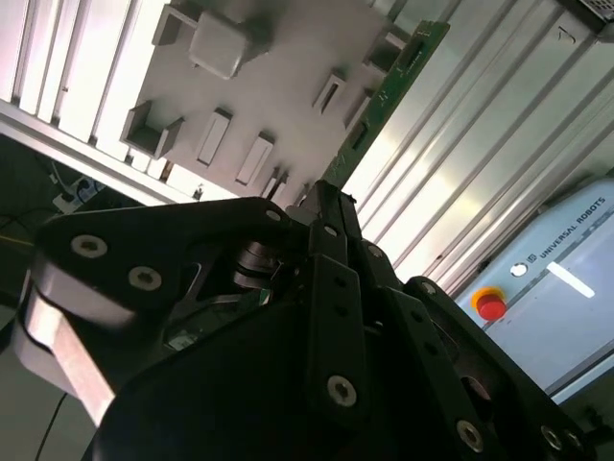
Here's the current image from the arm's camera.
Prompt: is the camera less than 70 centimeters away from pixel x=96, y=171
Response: Yep.

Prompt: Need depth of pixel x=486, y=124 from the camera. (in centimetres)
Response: About 36.8 centimeters from the camera.

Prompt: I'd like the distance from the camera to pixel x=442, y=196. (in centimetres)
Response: 40.7 centimeters.

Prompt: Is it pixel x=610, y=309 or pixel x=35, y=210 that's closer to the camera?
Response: Should be pixel x=610, y=309.

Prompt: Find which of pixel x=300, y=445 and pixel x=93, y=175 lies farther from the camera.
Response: Pixel x=93, y=175 is farther.

